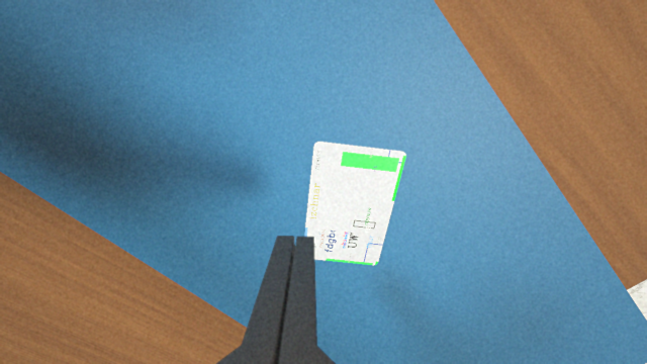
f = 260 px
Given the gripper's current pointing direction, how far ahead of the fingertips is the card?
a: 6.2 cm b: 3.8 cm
a
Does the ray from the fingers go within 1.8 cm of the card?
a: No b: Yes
a
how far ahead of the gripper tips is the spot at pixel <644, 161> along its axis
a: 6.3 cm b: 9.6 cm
a
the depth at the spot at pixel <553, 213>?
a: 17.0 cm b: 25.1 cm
a
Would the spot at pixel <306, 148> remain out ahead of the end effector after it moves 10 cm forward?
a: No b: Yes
a
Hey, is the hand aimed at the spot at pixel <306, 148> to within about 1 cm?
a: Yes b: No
b
